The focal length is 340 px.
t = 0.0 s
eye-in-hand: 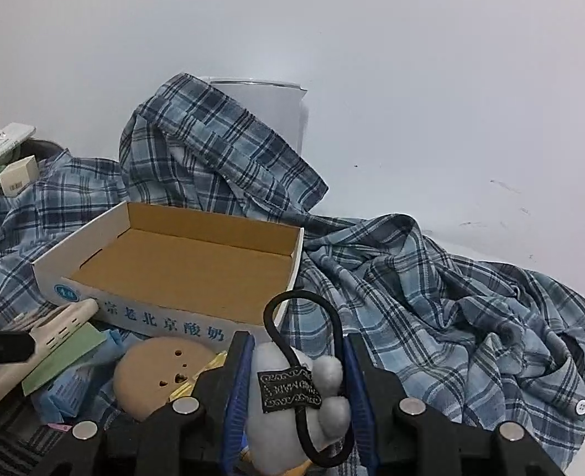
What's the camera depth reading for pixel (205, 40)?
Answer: about 18.9 in
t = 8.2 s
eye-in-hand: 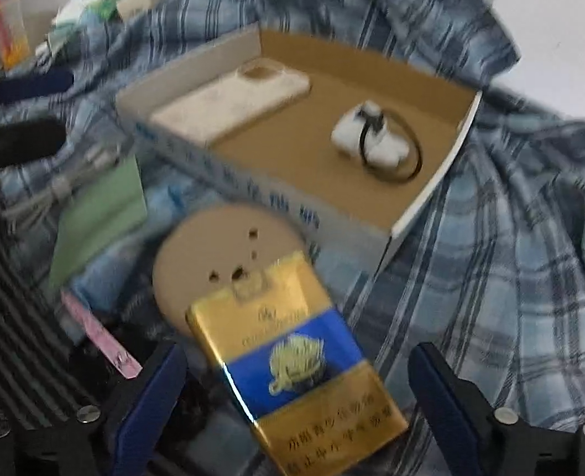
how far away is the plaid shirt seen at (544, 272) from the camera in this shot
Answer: about 6.7 in
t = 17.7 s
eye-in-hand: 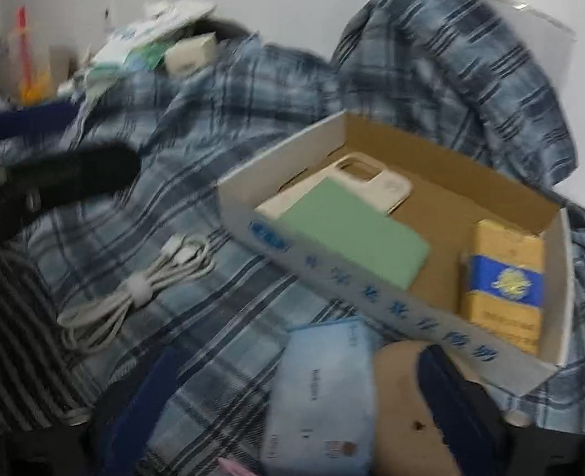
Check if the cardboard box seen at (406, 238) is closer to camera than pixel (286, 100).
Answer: yes
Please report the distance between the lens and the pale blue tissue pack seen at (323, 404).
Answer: about 5.0 in
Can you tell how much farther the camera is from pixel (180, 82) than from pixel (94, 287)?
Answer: about 8.0 in
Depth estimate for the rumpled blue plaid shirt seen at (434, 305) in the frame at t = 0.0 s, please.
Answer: about 12.3 in
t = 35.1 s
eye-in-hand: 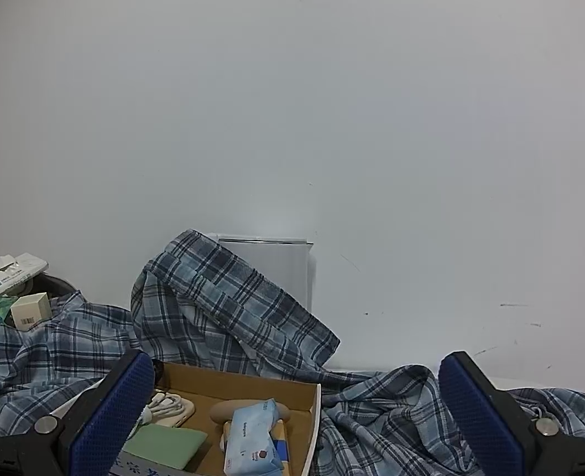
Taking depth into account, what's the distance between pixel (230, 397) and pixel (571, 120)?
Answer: about 29.2 in
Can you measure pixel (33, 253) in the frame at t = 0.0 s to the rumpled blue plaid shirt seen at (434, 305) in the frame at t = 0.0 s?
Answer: about 17.4 in
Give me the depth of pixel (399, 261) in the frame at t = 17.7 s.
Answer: about 8.4 in
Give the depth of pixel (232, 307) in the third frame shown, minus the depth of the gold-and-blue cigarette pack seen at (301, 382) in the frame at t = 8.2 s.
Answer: 3.3 in
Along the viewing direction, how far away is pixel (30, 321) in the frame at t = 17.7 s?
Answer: about 5.3 in
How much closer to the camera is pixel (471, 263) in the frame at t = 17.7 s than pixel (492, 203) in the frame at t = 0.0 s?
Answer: 13.1 in
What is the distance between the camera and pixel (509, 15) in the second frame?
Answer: about 10.9 in
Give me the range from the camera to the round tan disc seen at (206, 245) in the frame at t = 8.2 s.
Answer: about 6.8 in
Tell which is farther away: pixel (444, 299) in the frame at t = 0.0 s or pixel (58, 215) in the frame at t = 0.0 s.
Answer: pixel (58, 215) in the frame at t = 0.0 s
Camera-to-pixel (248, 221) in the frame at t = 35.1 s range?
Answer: about 22.0 in
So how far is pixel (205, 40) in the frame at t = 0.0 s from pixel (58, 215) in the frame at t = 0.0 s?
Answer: about 14.0 in
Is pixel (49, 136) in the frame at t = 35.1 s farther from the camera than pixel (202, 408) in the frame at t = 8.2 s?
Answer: yes
